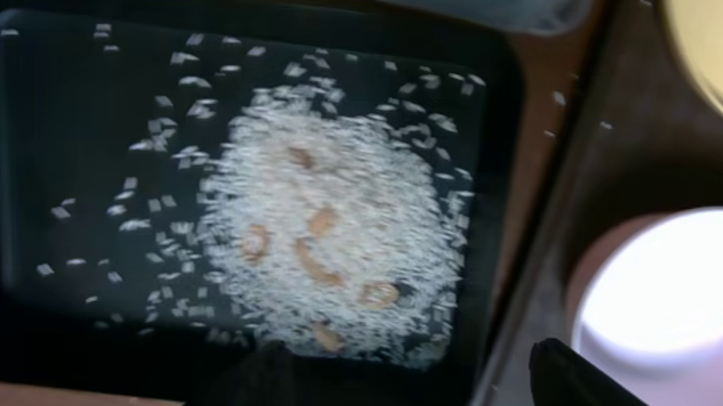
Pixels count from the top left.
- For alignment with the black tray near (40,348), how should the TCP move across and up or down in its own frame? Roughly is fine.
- 21 centimeters to the left and 10 centimeters down.
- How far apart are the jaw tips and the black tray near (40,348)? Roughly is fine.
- About 26 centimeters.
